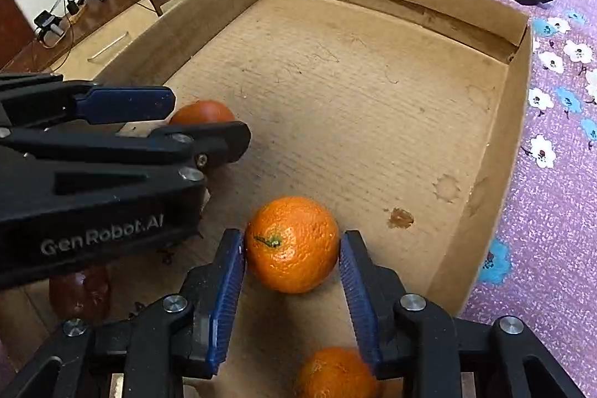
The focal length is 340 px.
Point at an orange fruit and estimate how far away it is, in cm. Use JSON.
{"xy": [292, 238], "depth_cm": 11.1}
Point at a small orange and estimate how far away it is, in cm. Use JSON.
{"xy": [203, 111], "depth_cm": 15.8}
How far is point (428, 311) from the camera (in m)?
0.073
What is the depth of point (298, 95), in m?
0.188
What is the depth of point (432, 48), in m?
0.197
